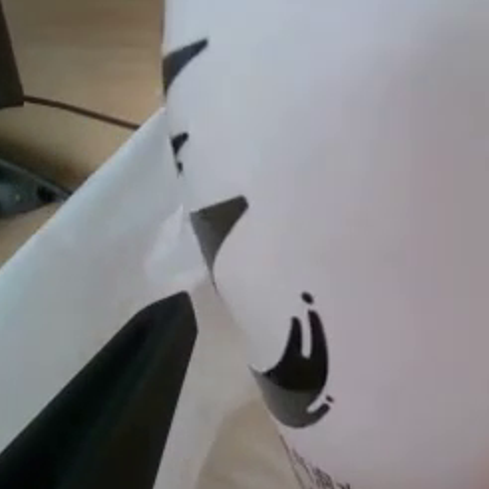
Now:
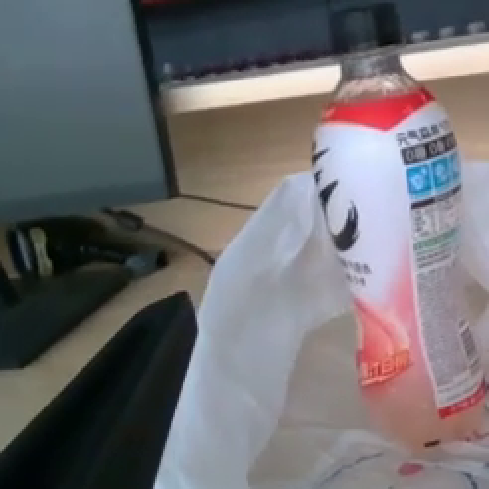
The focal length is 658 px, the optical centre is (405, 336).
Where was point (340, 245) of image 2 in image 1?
[268, 390]
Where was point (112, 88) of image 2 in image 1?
out of view
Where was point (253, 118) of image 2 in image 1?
out of view
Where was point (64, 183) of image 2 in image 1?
out of view
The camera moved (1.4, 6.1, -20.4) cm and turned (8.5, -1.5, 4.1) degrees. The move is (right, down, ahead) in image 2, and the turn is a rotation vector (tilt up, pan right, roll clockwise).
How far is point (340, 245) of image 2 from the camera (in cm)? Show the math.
Same point in image 1: (268, 390)
Lens distortion: small
With the camera's turn undone = (268, 390) rotated by (-8.5, 1.5, -4.1) degrees = (291, 499)
Shift in y = 499 - 245 = 254 px
Pixels from centre = 499 - 336 = 163 px
Depth = (focal length * move down - pixels from centre * move ahead) / shift = (658 * 6.1 - 163 * (-20.4)) / 254 = (4013.8 - (-3325.2)) / 254 = 7339 / 254 = 28.9 cm
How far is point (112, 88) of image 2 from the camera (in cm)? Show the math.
Same point in image 1: out of view, so can't triangulate
Depth by eye ≈ 46.4 cm
